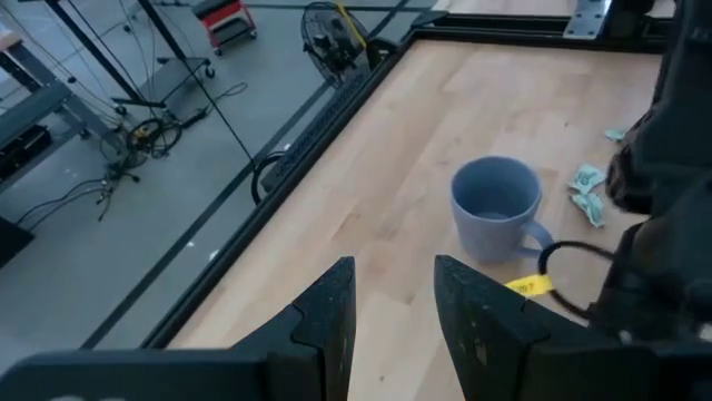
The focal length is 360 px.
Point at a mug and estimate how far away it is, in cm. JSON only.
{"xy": [495, 188], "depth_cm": 40.9}
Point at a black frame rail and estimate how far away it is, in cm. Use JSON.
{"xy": [639, 35], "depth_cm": 57.2}
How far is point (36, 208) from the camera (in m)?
2.375
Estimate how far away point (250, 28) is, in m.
3.199
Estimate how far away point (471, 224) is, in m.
0.363
